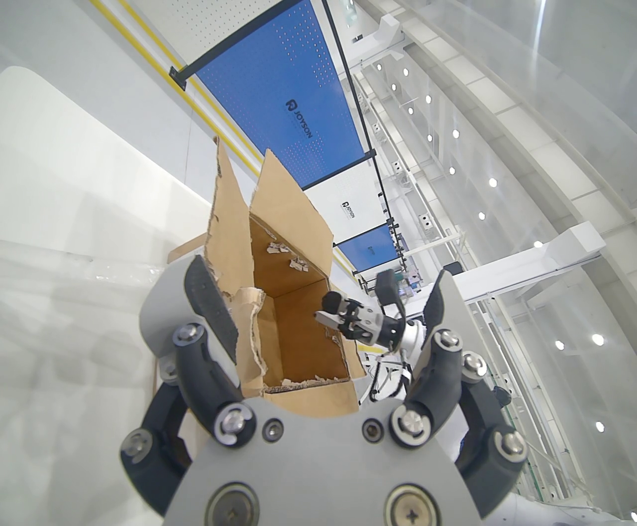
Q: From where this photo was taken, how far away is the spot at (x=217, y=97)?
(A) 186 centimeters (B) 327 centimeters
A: A
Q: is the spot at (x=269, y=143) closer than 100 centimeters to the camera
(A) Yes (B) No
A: B
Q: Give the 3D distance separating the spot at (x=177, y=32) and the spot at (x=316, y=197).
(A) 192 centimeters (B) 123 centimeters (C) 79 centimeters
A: A
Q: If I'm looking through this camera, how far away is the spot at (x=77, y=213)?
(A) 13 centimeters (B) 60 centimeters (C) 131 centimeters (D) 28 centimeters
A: D
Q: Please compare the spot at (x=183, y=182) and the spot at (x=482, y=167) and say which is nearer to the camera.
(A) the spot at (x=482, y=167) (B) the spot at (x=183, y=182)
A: B
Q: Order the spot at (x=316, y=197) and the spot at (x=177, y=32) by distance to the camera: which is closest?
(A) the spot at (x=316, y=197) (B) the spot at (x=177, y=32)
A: B
